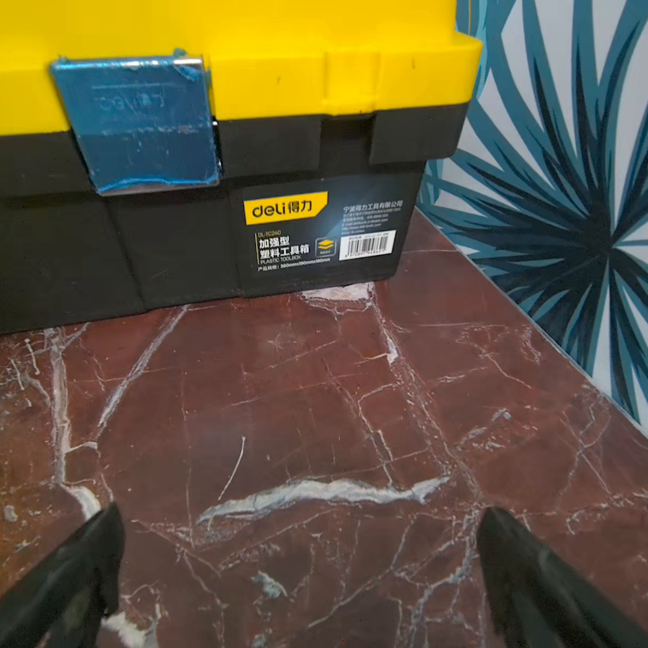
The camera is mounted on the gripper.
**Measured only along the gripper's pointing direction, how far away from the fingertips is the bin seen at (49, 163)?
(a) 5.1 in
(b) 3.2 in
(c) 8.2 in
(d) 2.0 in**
(a)

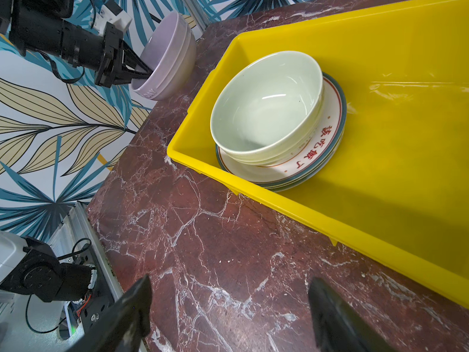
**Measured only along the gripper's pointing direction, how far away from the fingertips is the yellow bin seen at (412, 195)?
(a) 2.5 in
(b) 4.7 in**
(b)

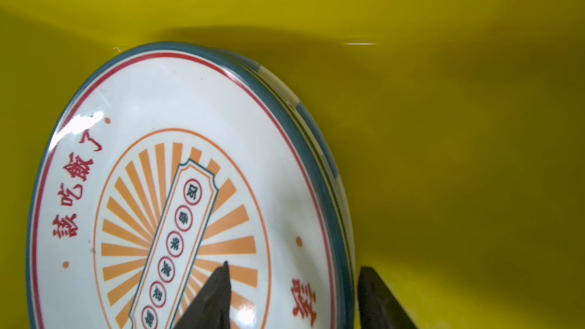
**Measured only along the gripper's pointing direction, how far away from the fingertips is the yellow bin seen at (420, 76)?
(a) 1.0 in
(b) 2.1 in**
(b)

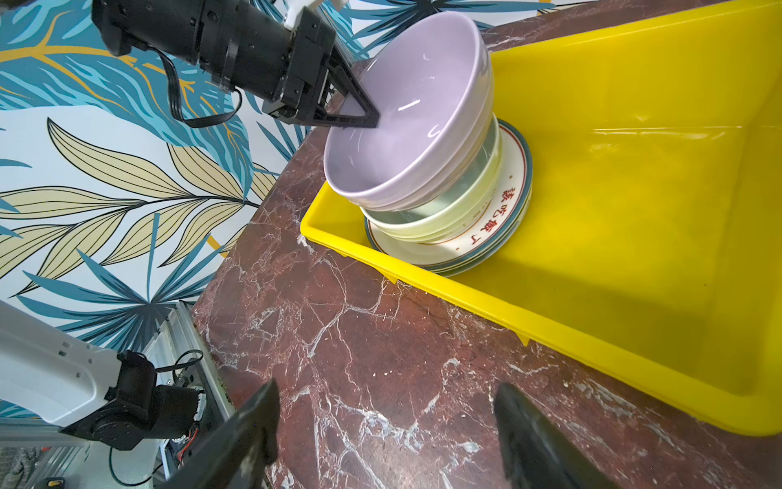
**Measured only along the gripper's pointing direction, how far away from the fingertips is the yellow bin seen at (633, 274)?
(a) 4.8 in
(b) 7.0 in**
(a)

